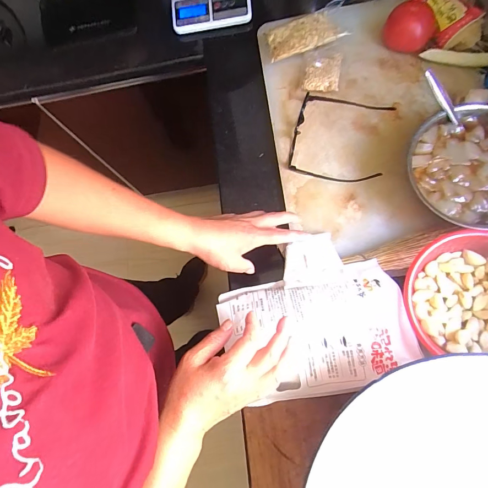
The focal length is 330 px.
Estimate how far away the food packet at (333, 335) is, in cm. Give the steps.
Edges: (226, 348), (404, 306)
Actual size: about 23.2 cm
Apparent size = sqrt((404 - 226)^2 + (348 - 306)^2) = 183 px
Distance from the camera = focal length * actual size / apparent size = 330 * 23.2 / 183 = 41.8 cm
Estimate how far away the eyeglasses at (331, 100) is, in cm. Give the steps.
Edges: (288, 153), (382, 174)
Actual size: about 15.6 cm
Apparent size = sqrt((382 - 288)^2 + (174 - 153)^2) = 96 px
Distance from the camera = focal length * actual size / apparent size = 330 * 15.6 / 96 = 53.6 cm
